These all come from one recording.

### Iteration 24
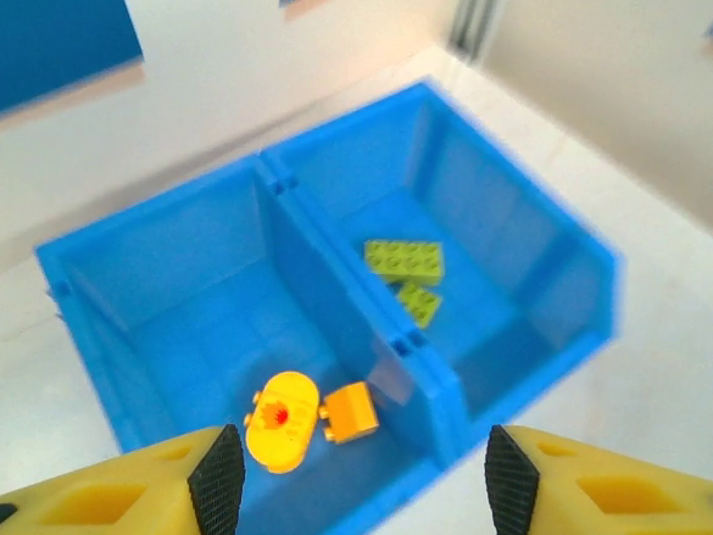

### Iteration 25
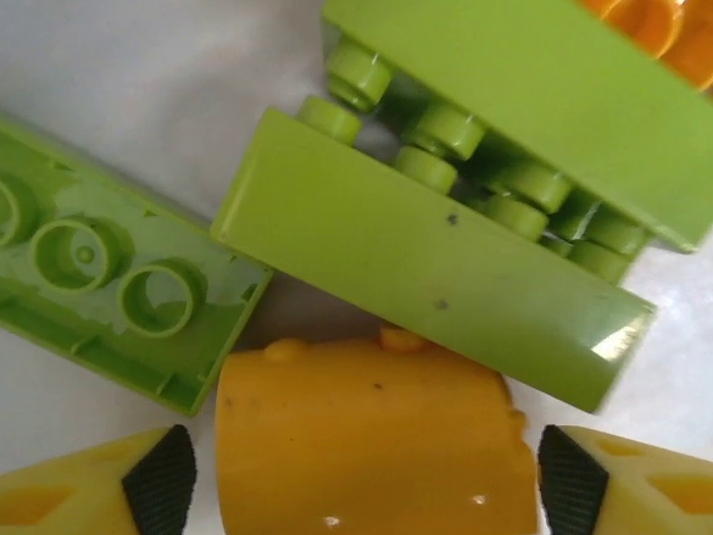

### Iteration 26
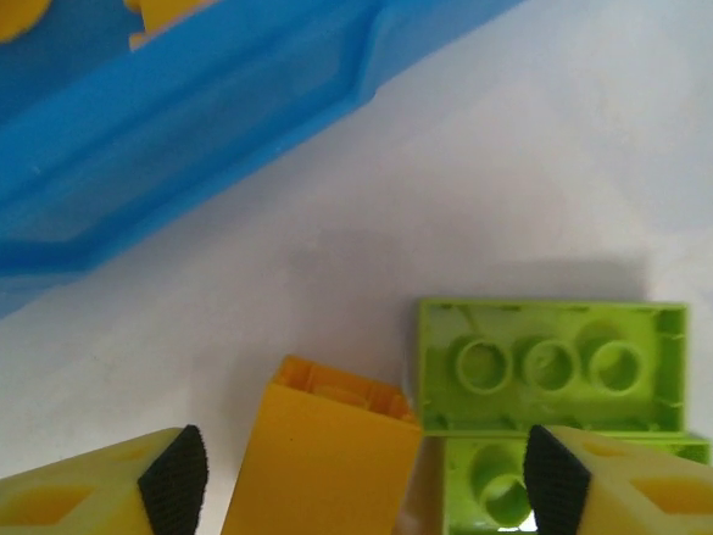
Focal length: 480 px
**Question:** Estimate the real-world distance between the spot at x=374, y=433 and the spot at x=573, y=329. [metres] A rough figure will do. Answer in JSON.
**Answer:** {"estimate_m": 0.06}

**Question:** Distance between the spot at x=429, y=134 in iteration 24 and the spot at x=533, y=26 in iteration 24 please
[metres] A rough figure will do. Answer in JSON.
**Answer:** {"estimate_m": 0.27}

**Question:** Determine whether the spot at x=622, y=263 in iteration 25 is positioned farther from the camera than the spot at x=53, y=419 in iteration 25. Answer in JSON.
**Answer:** {"estimate": false}

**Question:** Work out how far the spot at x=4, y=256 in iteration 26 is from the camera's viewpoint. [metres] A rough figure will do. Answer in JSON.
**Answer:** {"estimate_m": 0.07}

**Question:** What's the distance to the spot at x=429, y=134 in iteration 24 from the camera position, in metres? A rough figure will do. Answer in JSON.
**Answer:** {"estimate_m": 0.40}

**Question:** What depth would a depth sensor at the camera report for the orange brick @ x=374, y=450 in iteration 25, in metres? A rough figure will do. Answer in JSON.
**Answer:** {"estimate_m": 0.07}

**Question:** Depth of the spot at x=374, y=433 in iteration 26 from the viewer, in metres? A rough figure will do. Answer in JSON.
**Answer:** {"estimate_m": 0.09}

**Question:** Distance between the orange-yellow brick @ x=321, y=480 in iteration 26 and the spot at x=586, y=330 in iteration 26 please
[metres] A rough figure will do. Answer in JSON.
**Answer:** {"estimate_m": 0.07}

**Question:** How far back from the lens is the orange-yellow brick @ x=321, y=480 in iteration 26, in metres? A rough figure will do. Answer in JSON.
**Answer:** {"estimate_m": 0.09}

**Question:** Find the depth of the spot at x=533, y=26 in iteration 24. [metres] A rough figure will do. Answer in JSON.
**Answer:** {"estimate_m": 0.55}

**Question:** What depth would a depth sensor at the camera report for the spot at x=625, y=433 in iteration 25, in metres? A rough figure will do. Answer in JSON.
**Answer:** {"estimate_m": 0.11}

